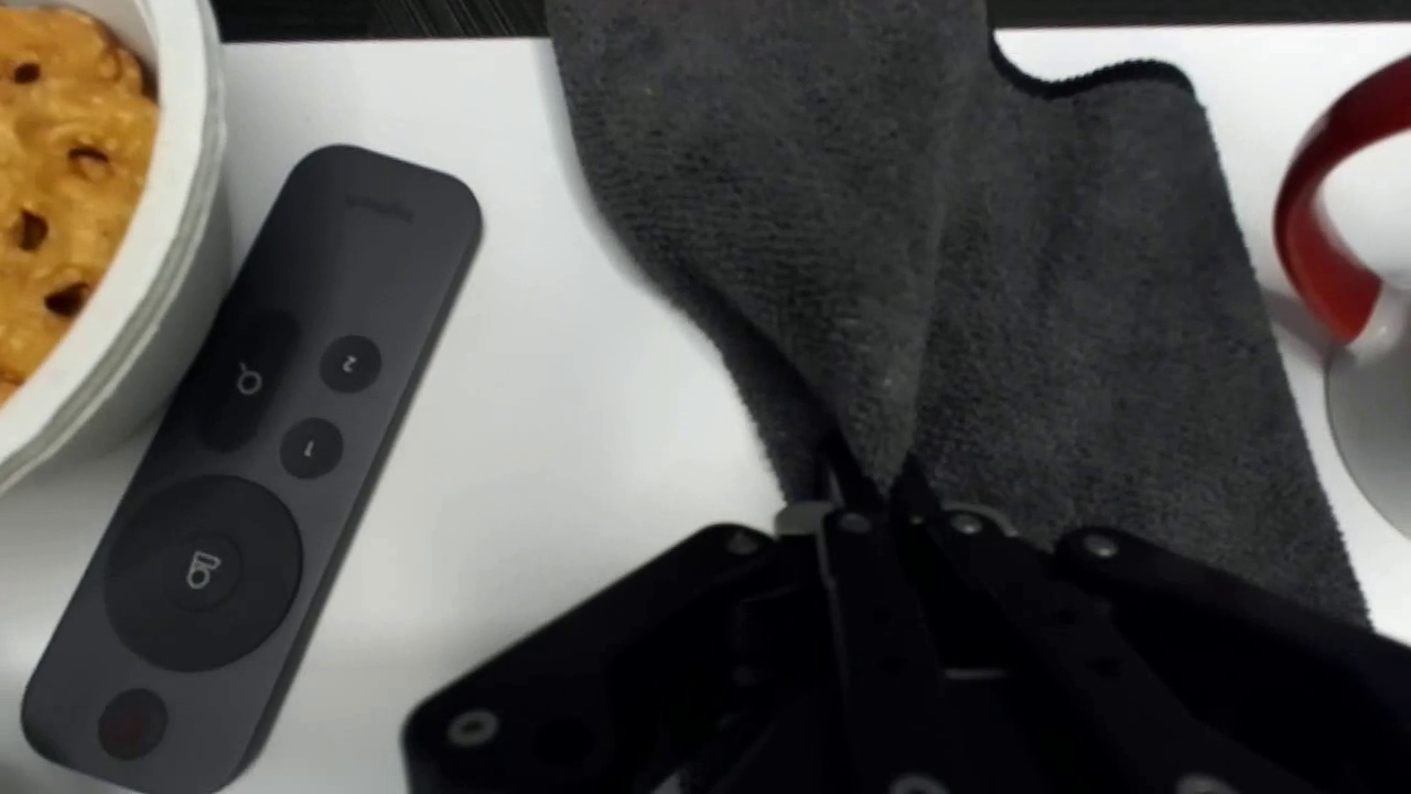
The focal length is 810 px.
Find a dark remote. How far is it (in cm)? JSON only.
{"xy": [173, 652], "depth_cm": 16.1}
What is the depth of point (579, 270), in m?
0.189
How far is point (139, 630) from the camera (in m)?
0.162
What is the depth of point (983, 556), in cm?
11.8
